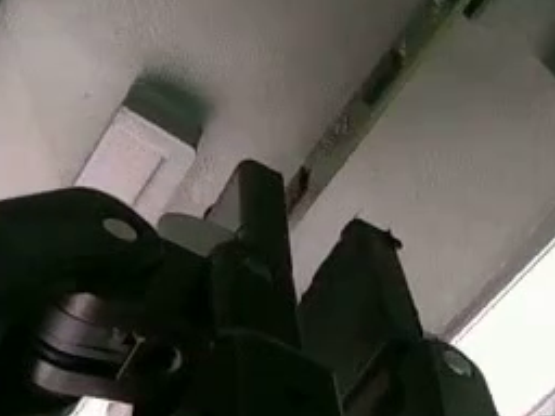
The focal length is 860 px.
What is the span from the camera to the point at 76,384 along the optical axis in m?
0.106

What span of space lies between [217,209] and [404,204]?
2.14 inches

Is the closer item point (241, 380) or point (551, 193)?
point (241, 380)

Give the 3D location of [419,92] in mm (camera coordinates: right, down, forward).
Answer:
(29, -23, 178)

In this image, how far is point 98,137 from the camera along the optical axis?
0.181 metres

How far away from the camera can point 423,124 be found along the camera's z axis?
18.1 centimetres

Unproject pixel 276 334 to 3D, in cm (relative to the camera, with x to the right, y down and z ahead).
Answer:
(0.0, 1.6, 10.8)

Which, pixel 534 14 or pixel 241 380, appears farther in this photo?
pixel 534 14

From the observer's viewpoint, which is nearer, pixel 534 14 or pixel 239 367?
pixel 239 367

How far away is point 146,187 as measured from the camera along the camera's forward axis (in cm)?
17.5

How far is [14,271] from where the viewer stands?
95 millimetres

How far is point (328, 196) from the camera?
188 mm

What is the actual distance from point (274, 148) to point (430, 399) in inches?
3.27

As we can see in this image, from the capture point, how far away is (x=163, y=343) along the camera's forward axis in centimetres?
10.9

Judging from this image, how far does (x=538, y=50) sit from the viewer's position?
17.5 cm

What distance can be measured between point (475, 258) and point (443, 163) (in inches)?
0.99

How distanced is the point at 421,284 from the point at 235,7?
0.246ft

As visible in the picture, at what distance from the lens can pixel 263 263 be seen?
0.123 m

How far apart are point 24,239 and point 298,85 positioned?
0.088 m

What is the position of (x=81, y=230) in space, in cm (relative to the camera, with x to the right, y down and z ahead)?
(-2.5, 0.3, 11.0)
